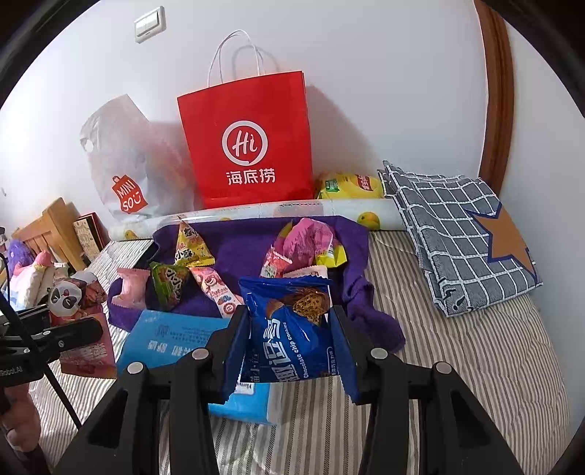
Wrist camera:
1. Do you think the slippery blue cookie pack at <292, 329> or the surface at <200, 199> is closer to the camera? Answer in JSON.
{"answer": "slippery blue cookie pack at <292, 329>"}
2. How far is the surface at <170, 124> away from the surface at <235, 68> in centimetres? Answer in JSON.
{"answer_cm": 20.4}
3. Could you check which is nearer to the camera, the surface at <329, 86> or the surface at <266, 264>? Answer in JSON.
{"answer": "surface at <266, 264>"}
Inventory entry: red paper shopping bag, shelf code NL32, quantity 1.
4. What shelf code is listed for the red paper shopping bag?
The shelf code listed for the red paper shopping bag is NL32.
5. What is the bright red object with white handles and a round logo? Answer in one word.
Bag
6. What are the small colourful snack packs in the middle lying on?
A purple cloth bag
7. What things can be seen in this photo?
Shopping bags, snack packs, a blue box, a purple cloth bag, a checked cushion
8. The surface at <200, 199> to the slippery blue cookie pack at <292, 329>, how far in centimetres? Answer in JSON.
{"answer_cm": 44.7}
